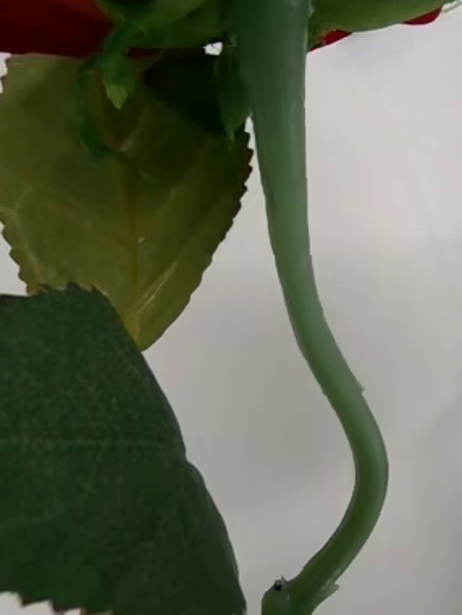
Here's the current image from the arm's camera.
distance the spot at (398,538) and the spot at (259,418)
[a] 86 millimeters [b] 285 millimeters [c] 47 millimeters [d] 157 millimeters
a

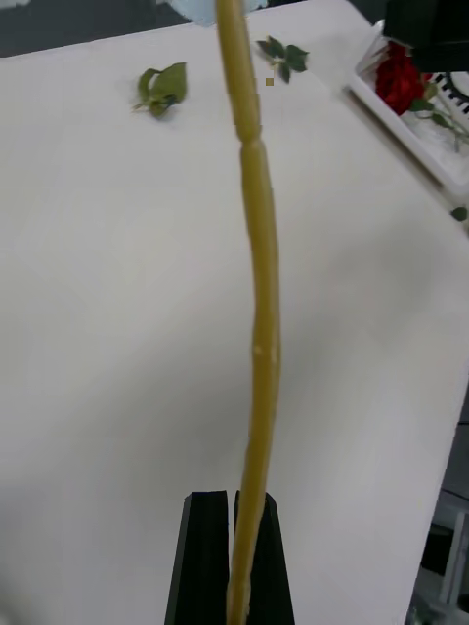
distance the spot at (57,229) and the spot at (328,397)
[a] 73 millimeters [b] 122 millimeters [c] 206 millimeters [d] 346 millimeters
d

